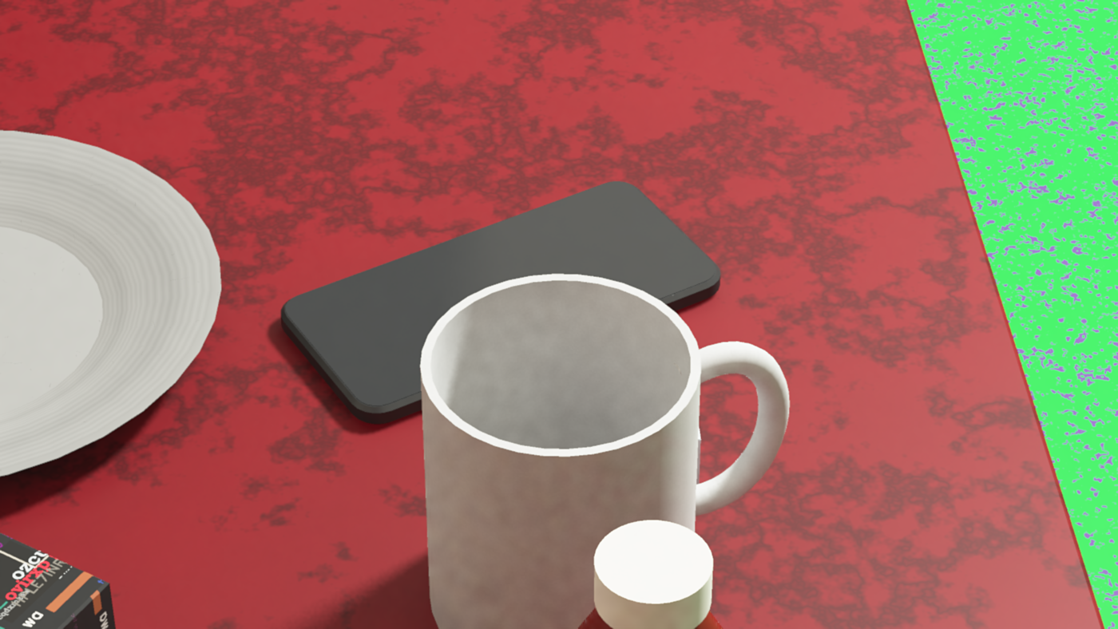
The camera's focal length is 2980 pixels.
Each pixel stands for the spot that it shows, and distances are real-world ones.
Determine the distance from the point at <687, 301> to the point at <650, 6>.
7.8 in or so.
Find the distance between the phone at <414, 290> and the camera.
42.7 in from the camera.
How far away does the point at <650, 6> sit from the point where this was shot?
That's 48.9 in.
How far is the point at <564, 240> from me, looking through this camera?
Close to 43.6 in.
How far from the phone at <414, 290> is the point at <660, 624>?
My estimate is 14.1 in.
Tell me the distance between the camera and the point at <85, 255>.
Somewhere near 43.5 in.
Camera distance of the mug at <566, 396>?
About 38.4 in.
